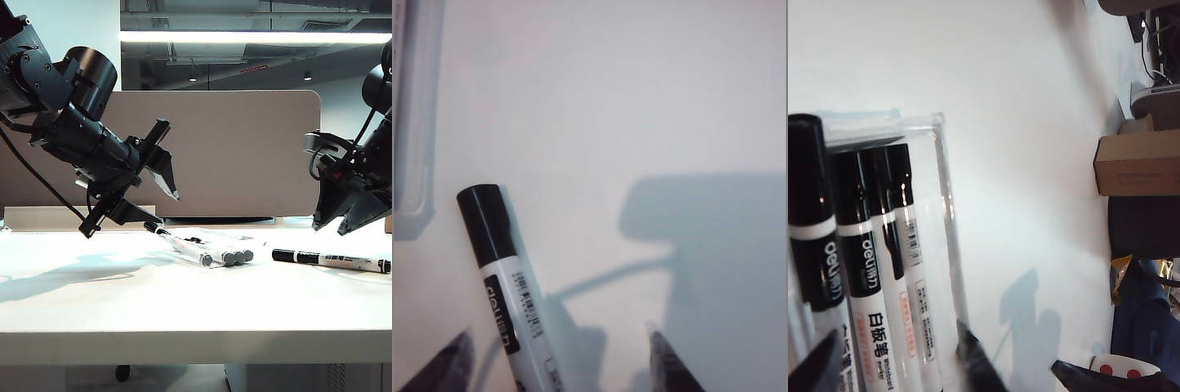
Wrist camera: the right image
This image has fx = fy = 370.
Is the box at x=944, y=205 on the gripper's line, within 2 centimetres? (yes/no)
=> no
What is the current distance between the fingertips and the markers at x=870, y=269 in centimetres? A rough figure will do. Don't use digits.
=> seven centimetres
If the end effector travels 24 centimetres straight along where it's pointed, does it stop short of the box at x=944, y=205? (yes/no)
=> no
